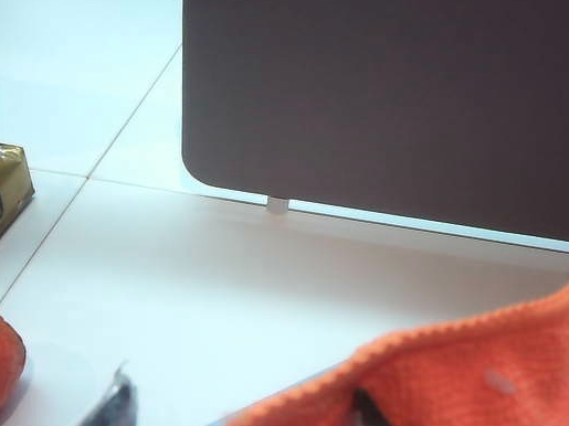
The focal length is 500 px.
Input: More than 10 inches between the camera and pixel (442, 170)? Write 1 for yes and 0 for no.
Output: 1
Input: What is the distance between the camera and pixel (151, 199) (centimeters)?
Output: 51.6 centimeters
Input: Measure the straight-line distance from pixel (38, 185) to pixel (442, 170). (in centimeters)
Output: 40.1 centimeters
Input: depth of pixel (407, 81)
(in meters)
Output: 0.426 meters
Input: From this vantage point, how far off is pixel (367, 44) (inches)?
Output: 16.1 inches
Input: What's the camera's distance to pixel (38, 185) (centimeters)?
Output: 51.0 centimeters
